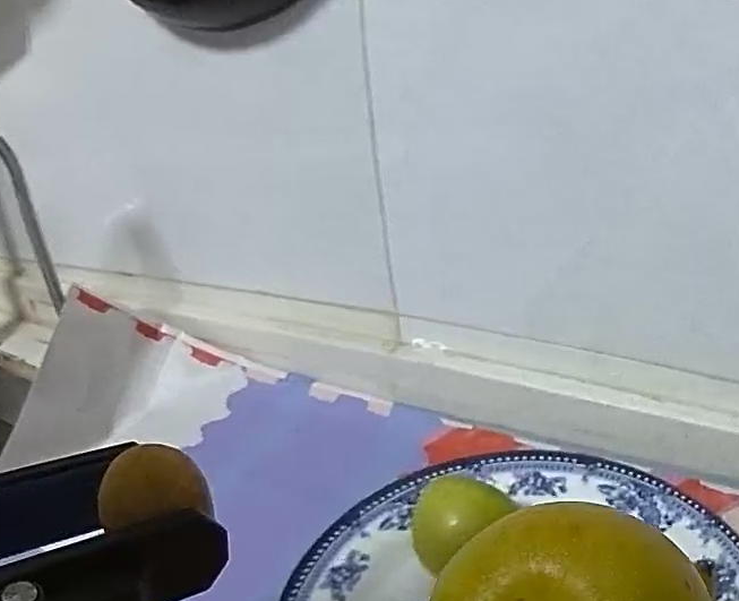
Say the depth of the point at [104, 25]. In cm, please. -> 44.8 centimetres
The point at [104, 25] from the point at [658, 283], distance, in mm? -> 406 millimetres
